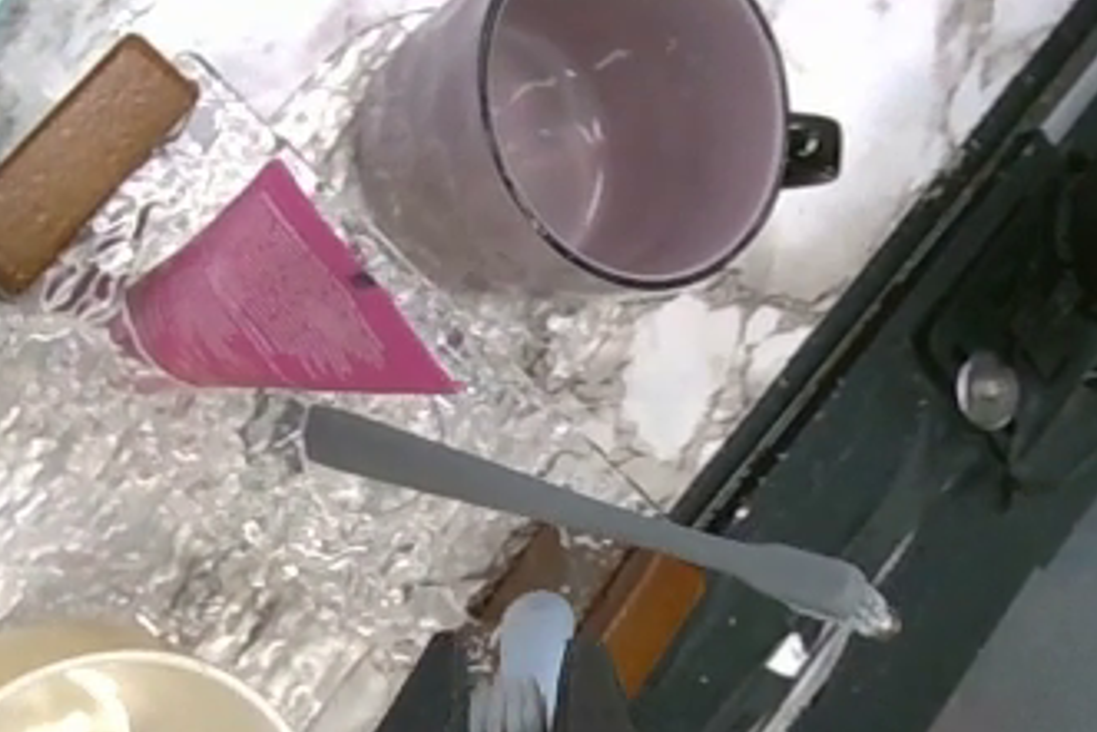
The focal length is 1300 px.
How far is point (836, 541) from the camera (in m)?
0.47
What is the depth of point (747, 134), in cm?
34.1
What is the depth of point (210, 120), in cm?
33.8
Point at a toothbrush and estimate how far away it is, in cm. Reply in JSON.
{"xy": [343, 438], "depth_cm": 32.6}
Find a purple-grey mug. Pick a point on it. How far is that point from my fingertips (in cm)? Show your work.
Where the fingertips would meet: pixel (525, 667), depth ≈ 14.9 cm
Purple-grey mug: pixel (584, 130), depth ≈ 39.3 cm
Forward = object depth - fingertip depth = 39.3 - 14.9 = 24.4 cm
Right of the fingertips ≈ 0.7 cm
Down from the fingertips ≈ -13.1 cm
Straight-line distance = √(forward² + right² + down²) = √(24.4² + 0.7² + (-13.1)²) = 27.7 cm
